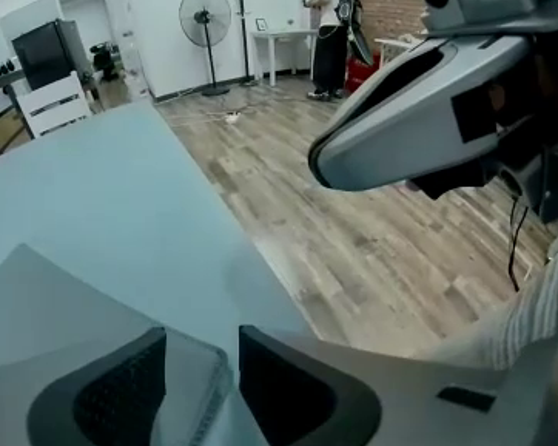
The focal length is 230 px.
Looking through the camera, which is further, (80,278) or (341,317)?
(341,317)

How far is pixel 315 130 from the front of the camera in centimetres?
209.6

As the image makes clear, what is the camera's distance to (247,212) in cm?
131.3

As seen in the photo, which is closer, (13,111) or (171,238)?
(171,238)

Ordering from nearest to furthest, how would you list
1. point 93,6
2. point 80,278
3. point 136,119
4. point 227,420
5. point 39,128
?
1. point 227,420
2. point 80,278
3. point 136,119
4. point 39,128
5. point 93,6

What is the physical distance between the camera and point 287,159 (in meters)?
1.721

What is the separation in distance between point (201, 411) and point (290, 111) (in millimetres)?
2650

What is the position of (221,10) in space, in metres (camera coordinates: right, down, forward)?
(-0.550, -2.796, 2.346)

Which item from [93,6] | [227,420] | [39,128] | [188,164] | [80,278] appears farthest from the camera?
[93,6]

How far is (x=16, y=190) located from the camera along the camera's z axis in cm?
21.0

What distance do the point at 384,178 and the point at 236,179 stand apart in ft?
4.874

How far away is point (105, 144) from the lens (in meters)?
0.307

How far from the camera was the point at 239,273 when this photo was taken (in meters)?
0.160

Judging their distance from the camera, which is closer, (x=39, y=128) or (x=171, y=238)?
(x=171, y=238)

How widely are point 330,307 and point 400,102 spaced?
96.4 centimetres

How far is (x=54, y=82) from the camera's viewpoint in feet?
2.302

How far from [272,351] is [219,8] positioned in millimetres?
3680

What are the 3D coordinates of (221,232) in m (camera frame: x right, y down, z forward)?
(-0.046, 0.008, 0.185)

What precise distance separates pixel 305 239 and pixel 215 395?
1.110m

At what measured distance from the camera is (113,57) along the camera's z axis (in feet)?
10.436

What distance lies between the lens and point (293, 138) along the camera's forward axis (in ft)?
6.455

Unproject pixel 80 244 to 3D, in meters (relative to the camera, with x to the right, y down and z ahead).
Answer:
(-0.174, 0.022, 0.159)

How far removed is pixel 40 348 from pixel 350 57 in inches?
145.88
